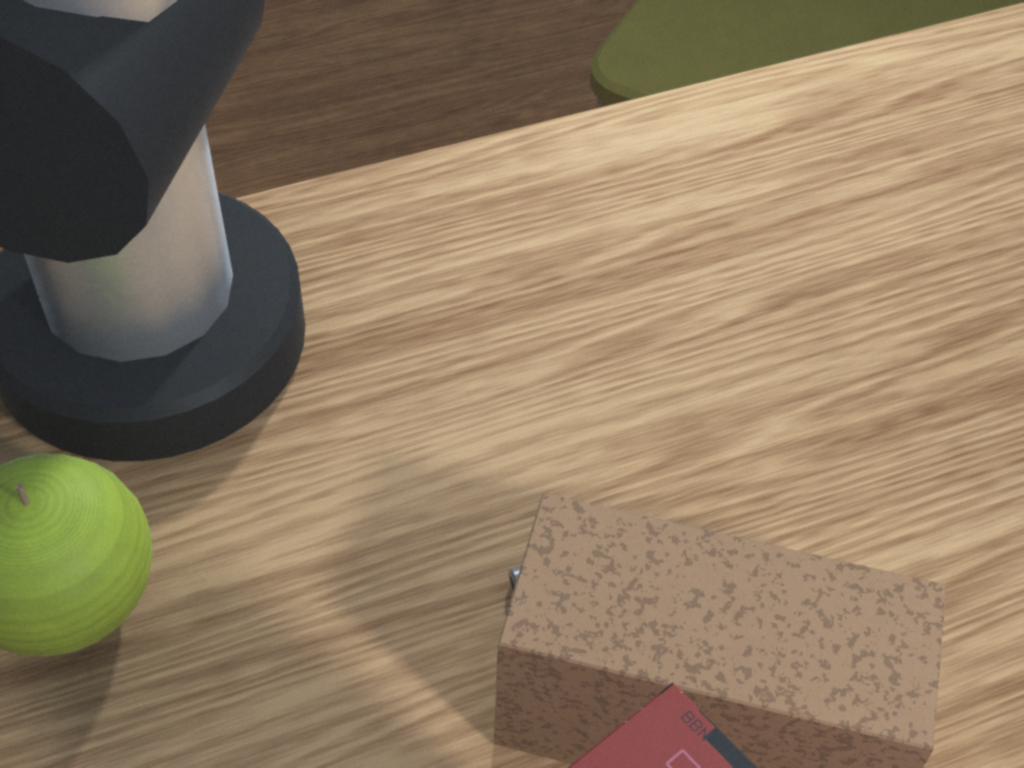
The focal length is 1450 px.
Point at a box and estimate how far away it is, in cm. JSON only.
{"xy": [720, 637], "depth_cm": 47.4}
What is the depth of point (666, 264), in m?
0.685
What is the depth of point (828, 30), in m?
1.386
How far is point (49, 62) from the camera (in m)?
0.446
